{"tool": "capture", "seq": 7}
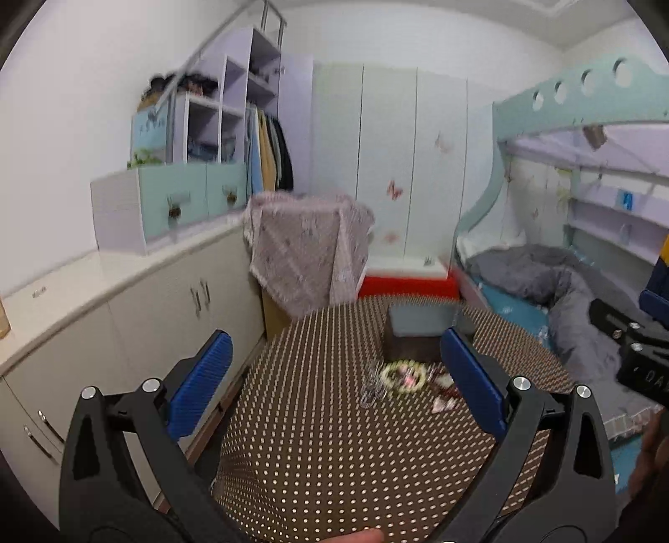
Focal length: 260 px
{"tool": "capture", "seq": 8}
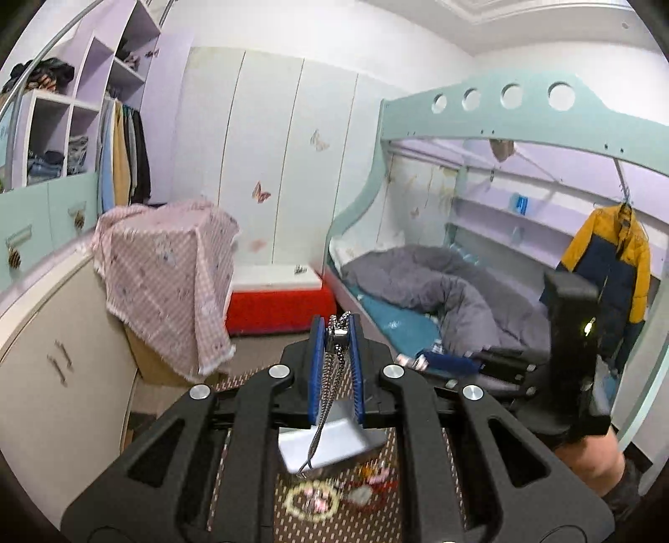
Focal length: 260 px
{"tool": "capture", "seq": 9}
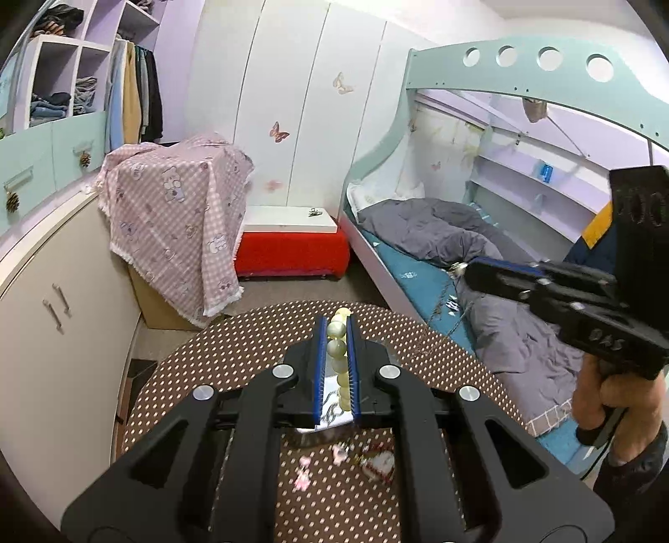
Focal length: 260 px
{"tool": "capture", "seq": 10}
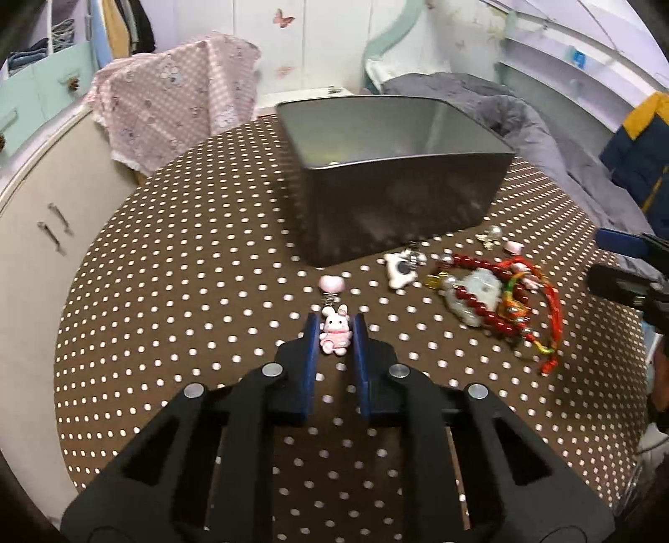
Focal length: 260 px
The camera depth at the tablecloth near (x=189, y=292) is 0.13 meters.
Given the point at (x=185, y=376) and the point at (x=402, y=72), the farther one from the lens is the point at (x=402, y=72).
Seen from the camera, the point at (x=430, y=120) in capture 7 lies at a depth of 1.55 meters.
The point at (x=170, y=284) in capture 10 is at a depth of 0.14 meters.
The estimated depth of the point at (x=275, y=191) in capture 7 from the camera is 1.45 meters.
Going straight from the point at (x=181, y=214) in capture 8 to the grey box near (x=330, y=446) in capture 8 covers 1.12 meters.
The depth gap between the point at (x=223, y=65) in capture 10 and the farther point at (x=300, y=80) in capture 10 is 0.65 meters.
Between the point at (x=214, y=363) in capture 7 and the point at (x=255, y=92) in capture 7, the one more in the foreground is the point at (x=214, y=363) in capture 7.
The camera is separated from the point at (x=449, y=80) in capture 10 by 1.09 meters.
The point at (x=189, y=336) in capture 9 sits 1.08 meters from the camera.
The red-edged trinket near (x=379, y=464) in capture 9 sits 0.22 meters from the camera.
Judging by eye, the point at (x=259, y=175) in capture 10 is 0.20 meters from the camera.
